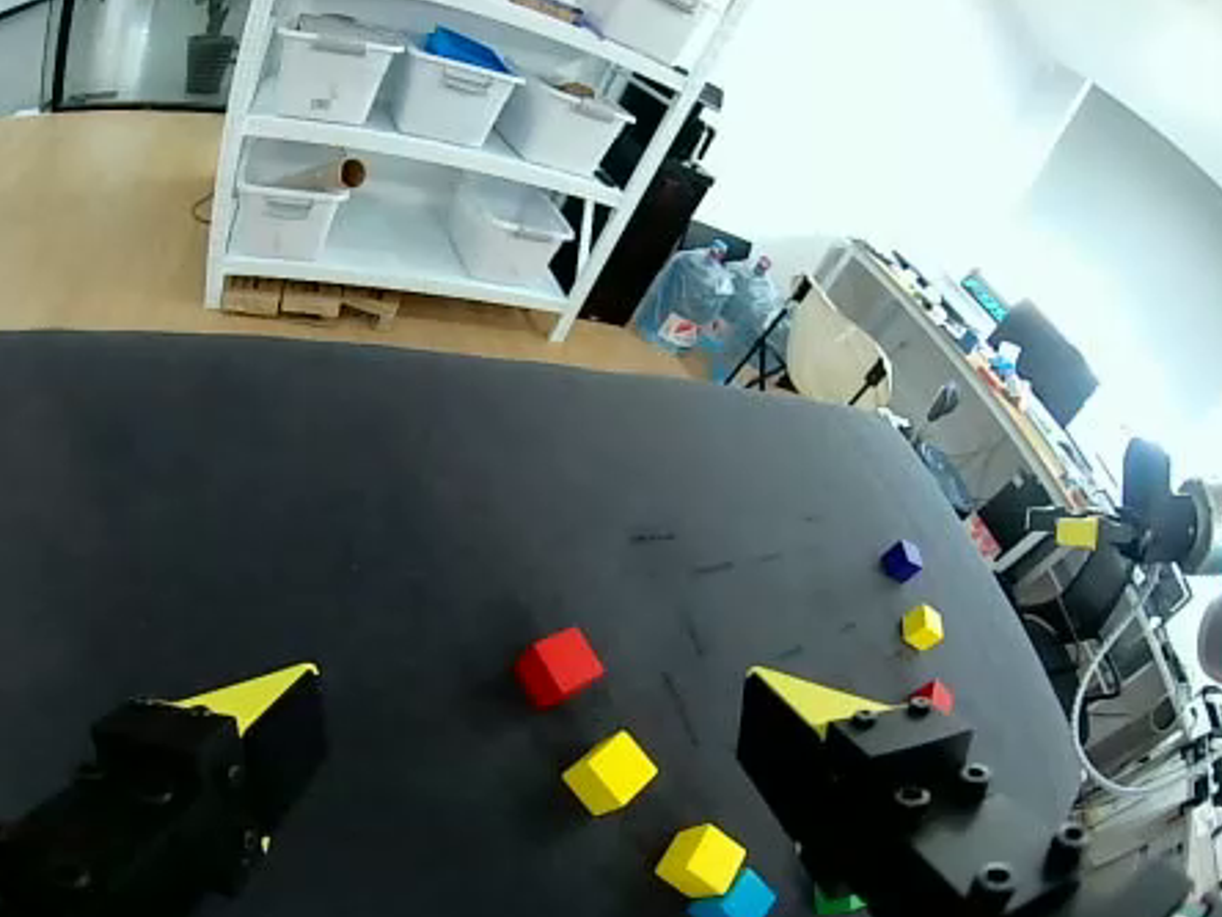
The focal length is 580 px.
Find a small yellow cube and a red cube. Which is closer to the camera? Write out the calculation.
Small yellow cube: pixel (923, 629), depth ≈ 44.2 cm
Red cube: pixel (554, 665), depth ≈ 28.0 cm
Comparison: 28.0 < 44.2
Closer to the camera: red cube
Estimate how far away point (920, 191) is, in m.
2.331
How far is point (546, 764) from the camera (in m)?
0.271
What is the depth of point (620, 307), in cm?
204.9
